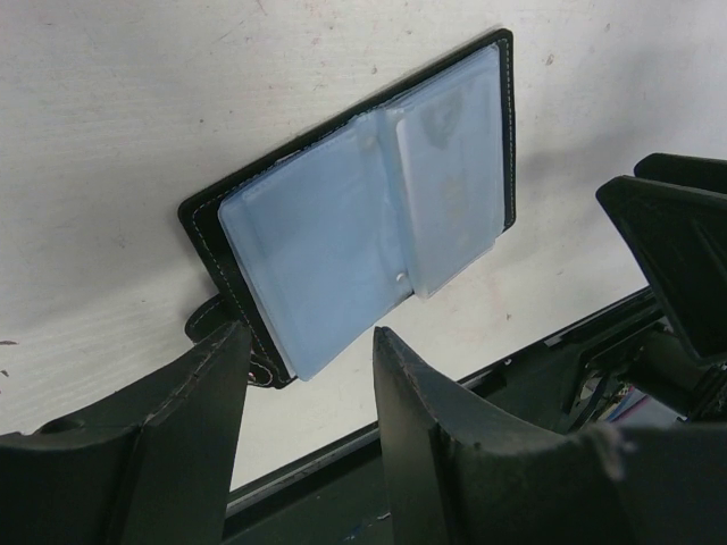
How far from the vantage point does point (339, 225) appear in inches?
7.77

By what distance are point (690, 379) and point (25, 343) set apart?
48.4 cm

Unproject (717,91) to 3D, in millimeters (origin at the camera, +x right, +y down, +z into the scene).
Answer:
(246, -126, 361)

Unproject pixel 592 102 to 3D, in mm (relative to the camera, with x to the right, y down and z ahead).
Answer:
(125, -93, 280)

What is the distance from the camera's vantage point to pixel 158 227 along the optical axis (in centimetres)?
16.3

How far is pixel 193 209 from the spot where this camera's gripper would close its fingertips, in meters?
0.060

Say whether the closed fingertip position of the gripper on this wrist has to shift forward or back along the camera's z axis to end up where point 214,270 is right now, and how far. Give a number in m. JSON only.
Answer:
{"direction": "forward", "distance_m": 0.029}

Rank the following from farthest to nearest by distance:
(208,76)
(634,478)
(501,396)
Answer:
1. (501,396)
2. (208,76)
3. (634,478)

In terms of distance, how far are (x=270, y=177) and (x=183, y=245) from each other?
0.040 meters

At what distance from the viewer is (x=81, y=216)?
14.6 centimetres

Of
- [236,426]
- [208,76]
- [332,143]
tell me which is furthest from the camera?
[332,143]

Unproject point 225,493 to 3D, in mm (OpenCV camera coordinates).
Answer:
(-34, 54, 117)

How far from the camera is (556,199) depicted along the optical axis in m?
0.302

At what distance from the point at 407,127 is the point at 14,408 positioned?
0.575 feet

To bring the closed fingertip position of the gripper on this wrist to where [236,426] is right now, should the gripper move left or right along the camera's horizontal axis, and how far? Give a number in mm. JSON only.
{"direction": "left", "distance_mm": 18}

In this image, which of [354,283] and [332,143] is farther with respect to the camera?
[354,283]

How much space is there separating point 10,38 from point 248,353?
0.344ft

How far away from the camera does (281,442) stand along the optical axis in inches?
9.82

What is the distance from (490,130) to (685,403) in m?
0.351

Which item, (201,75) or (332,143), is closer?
(201,75)

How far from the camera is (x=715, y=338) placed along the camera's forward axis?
201 mm

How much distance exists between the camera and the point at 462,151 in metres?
0.220

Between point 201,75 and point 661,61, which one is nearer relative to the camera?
point 201,75

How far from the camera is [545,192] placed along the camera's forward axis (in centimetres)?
29.2

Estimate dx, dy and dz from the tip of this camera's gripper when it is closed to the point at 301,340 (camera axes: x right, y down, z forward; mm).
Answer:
(-10, 10, 61)

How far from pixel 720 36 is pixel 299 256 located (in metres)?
0.321

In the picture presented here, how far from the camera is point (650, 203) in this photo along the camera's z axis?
0.205 meters
